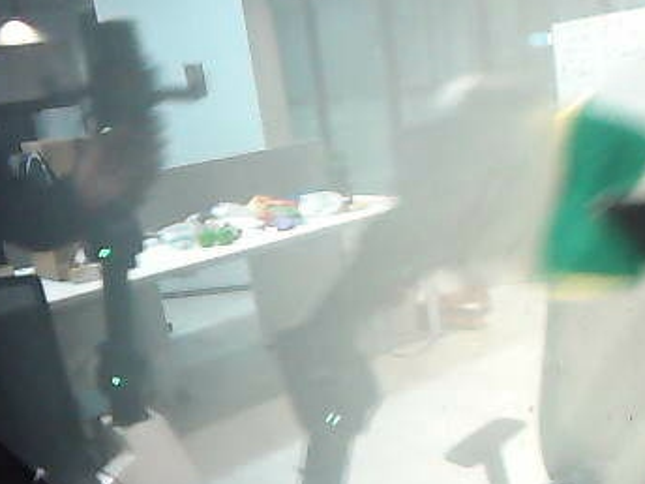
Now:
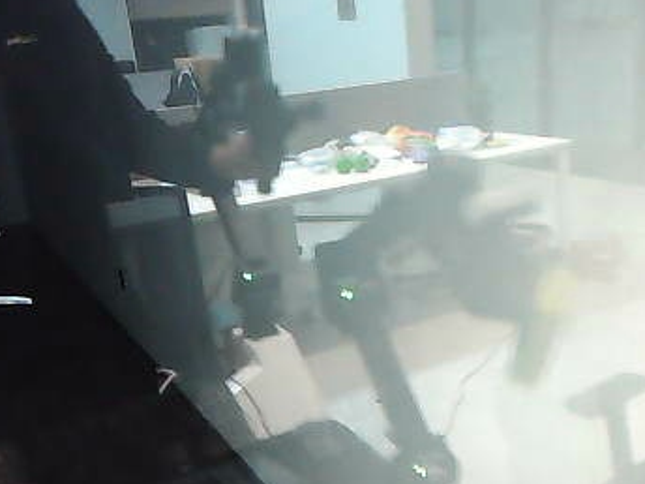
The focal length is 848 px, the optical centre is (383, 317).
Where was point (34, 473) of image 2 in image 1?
out of view
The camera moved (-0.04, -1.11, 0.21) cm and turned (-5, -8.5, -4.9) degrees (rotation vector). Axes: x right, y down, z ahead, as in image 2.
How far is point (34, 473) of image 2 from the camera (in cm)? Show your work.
In image 1: out of view, so can't triangulate
Depth by eye: about 131.8 cm
